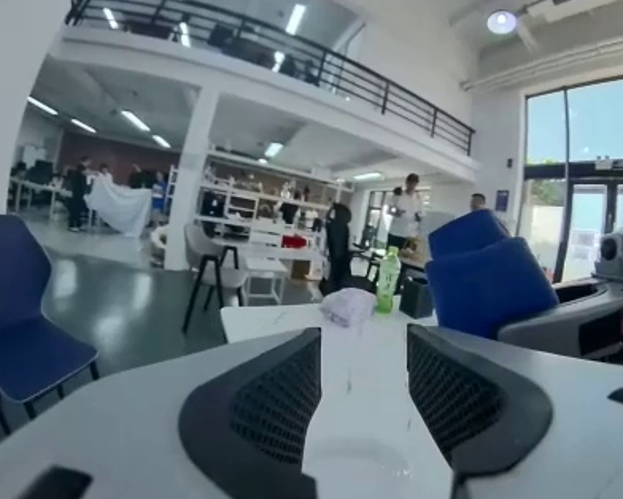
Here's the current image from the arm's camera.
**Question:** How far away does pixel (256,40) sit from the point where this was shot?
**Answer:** 283.5 cm

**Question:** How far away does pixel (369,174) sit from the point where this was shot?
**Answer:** 563.1 cm

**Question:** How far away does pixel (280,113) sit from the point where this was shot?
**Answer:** 296.5 cm

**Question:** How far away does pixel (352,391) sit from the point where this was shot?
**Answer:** 39.7 cm

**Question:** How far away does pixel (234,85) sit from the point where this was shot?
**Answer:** 256.5 cm

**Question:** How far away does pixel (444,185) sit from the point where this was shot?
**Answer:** 470.4 cm

